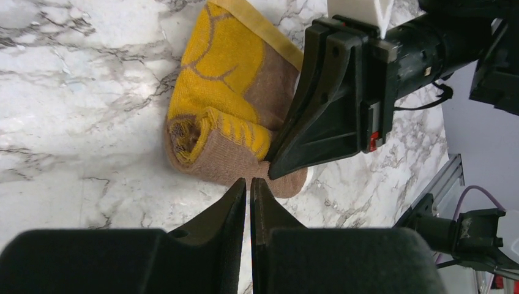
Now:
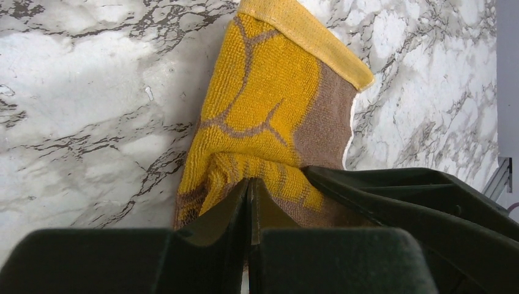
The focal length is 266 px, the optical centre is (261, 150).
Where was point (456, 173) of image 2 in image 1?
[405, 153]
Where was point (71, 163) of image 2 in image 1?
[116, 64]
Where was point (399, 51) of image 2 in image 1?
hidden
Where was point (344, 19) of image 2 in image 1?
[297, 13]
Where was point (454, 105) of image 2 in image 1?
hidden
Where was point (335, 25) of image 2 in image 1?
[291, 16]
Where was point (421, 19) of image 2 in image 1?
hidden
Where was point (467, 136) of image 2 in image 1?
[414, 125]
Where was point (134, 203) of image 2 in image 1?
[150, 100]
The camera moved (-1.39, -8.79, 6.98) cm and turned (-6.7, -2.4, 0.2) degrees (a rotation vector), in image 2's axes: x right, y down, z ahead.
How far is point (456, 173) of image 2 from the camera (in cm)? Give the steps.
Same point in image 1: (405, 153)
Lens distortion: small
With the camera's turn undone = (405, 153) rotated by (6.7, 2.4, -0.2) degrees = (421, 121)
Parallax in y = 121 − 173 = -52 px
Pixels from centre = 121 − 150 = -29 px
Depth = (focal length × move down − pixels from centre × move ahead) / parallax = (266 × (-8.79) − (-29) × 6.98) / (-52) = (-2338.14 − (-202.42)) / (-52) = -2135.72 / (-52) = 41.1 cm
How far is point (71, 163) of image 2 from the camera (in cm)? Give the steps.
Same point in image 1: (116, 64)
Lens distortion: small
With the camera's turn undone = (116, 64) rotated by (6.7, 2.4, -0.2) degrees = (124, 31)
Parallax in y = 31 − 163 = -132 px
Pixels from centre = 31 − 150 = -119 px
Depth = (focal length × move down − pixels from centre × move ahead) / parallax = (266 × (-8.79) − (-119) × 6.98) / (-132) = (-2338.14 − (-830.62)) / (-132) = -1507.52 / (-132) = 11.4 cm
